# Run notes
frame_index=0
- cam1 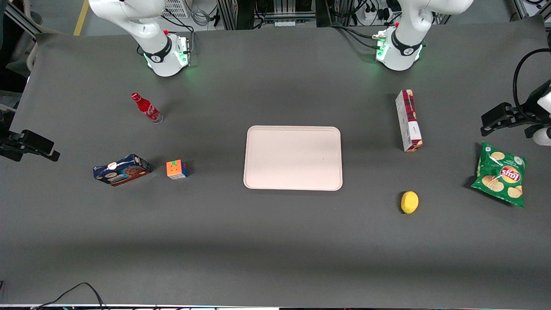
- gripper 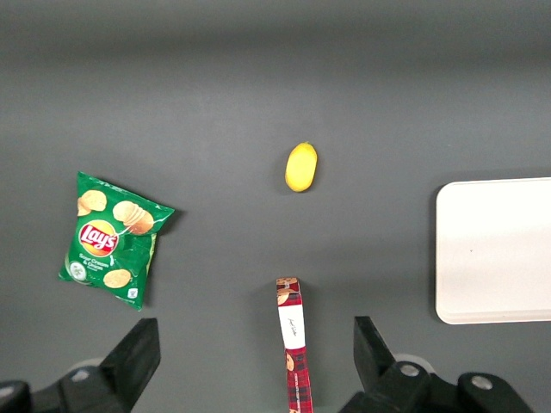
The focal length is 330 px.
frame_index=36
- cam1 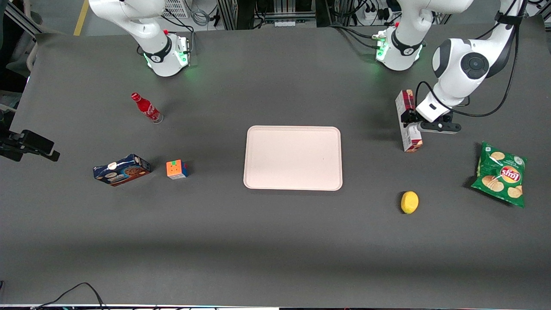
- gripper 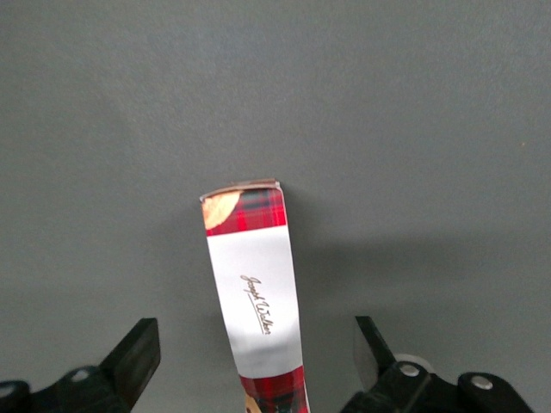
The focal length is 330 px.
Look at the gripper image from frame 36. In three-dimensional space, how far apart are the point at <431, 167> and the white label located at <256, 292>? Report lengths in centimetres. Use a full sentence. The actual distance between the point at <431, 167> and the white label located at <256, 292> is close to 14.1 centimeters.
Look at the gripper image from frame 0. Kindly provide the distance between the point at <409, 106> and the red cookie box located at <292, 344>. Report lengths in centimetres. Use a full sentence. The 3D distance between the point at <409, 106> and the red cookie box located at <292, 344> comes to 43.6 centimeters.
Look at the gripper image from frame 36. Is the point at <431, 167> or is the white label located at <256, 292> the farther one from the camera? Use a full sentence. Of the point at <431, 167> and the white label located at <256, 292>, the one with the larger depth is the point at <431, 167>.
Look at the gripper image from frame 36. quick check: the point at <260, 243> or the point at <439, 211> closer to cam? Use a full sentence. Weighing the point at <260, 243> against the point at <439, 211> for camera distance, the nearer is the point at <260, 243>.
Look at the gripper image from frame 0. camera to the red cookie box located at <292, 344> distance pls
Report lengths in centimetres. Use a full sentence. The depth of the red cookie box located at <292, 344> is 52.5 centimeters.
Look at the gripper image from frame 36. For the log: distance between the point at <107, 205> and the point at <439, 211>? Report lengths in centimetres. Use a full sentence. The estimated distance from the point at <439, 211> to the point at <107, 205> is 21.6 centimeters.
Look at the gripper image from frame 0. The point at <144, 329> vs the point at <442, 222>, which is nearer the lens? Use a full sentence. Between the point at <442, 222> and the point at <144, 329>, the nearer to the camera turns out to be the point at <144, 329>.
